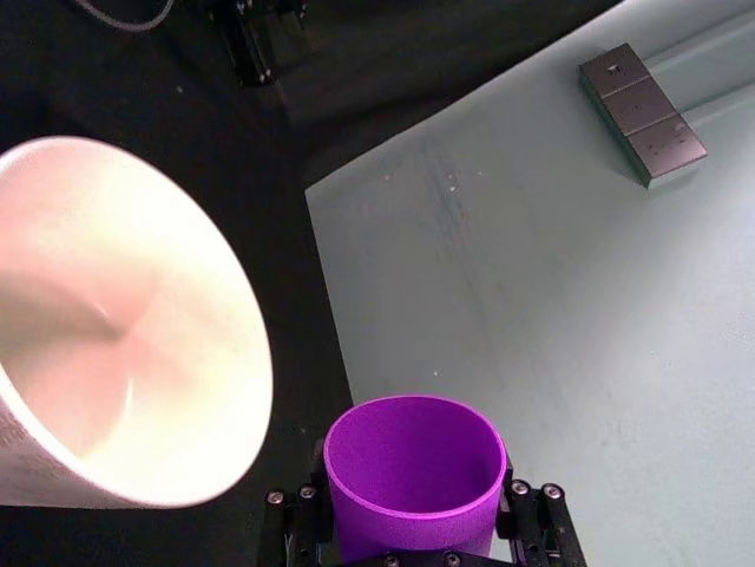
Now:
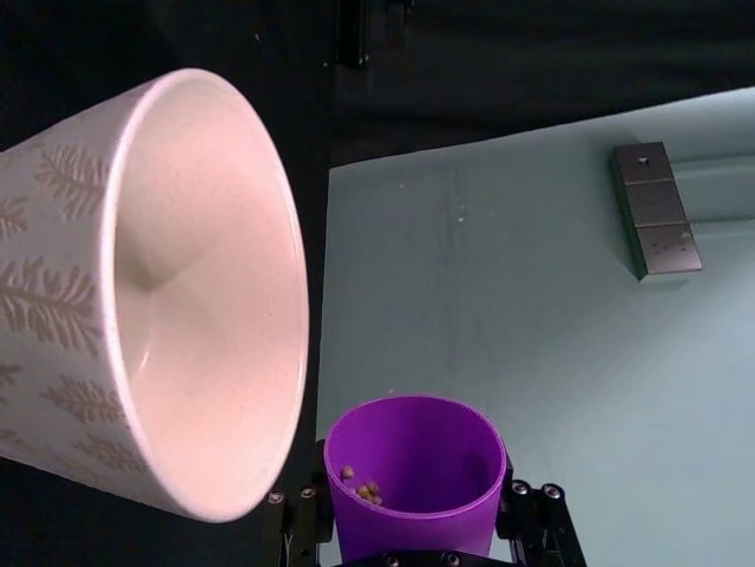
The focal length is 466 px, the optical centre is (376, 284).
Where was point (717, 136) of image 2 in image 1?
[684, 15]
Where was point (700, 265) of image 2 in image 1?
[704, 151]
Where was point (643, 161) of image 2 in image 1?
[613, 69]
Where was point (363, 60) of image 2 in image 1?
[265, 76]
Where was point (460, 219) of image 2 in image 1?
[452, 188]
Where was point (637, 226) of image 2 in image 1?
[627, 134]
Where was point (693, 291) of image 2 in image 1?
[705, 179]
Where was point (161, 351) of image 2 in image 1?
[140, 393]
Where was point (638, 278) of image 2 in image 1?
[645, 186]
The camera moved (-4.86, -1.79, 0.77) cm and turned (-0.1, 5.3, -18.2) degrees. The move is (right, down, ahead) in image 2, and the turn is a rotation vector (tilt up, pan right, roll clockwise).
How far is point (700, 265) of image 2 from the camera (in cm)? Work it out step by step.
In image 1: (704, 151)
Lens distortion: small
Corrected for the turn = (704, 151) rotated by (0.1, -5.3, 18.2) degrees = (667, 254)
Shift in x = 667 - 700 = -33 px
Pixels from centre = 667 - 376 = 291 px
Depth = (focal length · move right - pixels from centre · move ahead) / shift = (466 · (-4.86) - 291 · 0.77) / (-33) = (-2264.76 - 224.07) / (-33) = -2488.83 / (-33) = 75.4 cm
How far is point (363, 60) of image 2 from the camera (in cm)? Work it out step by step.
In image 1: (265, 76)
Lens distortion: small
Corrected for the turn = (265, 76) rotated by (0.1, -5.3, 18.2) degrees = (292, 39)
Shift in x = 292 - 363 = -71 px
Pixels from centre = 292 - 376 = -84 px
Depth = (focal length · move right - pixels from centre · move ahead) / shift = (466 · (-4.86) - (-84) · 0.77) / (-71) = (-2264.76 - (-64.68)) / (-71) = -2200.08 / (-71) = 31.0 cm
